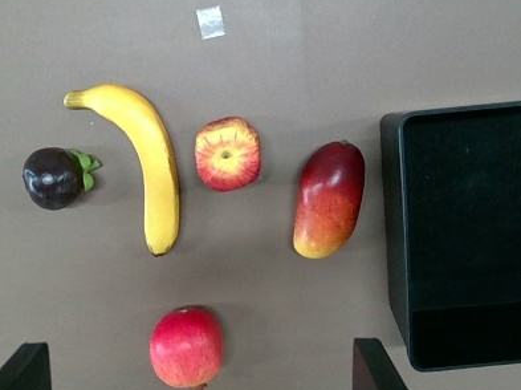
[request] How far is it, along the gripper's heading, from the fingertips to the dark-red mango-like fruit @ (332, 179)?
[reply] 327 millimetres
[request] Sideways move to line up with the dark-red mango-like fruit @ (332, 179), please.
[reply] right 100 millimetres
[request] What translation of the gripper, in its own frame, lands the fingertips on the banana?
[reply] left 105 millimetres; up 84 millimetres; forward 347 millimetres
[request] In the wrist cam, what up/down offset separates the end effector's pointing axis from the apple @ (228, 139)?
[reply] up 52 millimetres
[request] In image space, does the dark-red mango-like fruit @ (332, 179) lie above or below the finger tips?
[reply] above
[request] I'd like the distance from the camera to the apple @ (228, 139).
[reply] 478 millimetres
